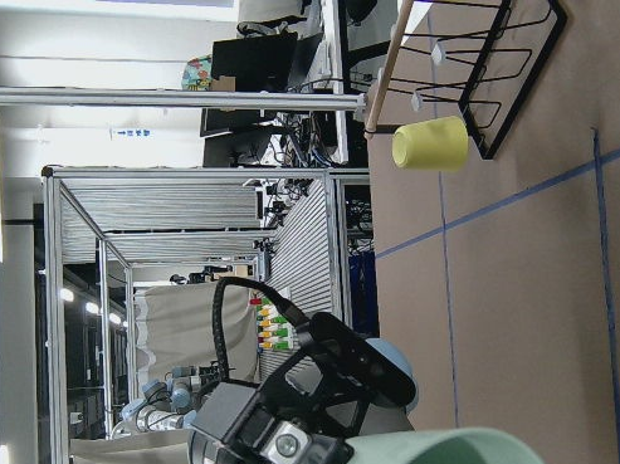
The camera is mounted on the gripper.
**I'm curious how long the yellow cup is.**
9.9 cm

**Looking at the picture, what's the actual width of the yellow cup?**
6.3 cm

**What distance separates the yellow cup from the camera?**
78.0 cm

